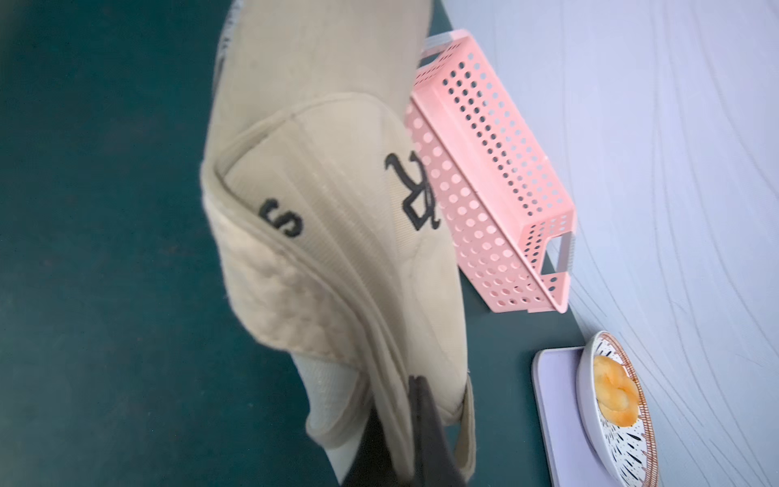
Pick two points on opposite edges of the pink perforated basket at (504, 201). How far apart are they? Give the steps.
True span ≈ 32.1 cm
Edges: (440, 34), (545, 310)
Apparent span = √((545 − 440)² + (310 − 34)²) = 295 px
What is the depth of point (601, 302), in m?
0.490
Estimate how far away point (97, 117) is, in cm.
17.0
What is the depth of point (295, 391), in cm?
19.4
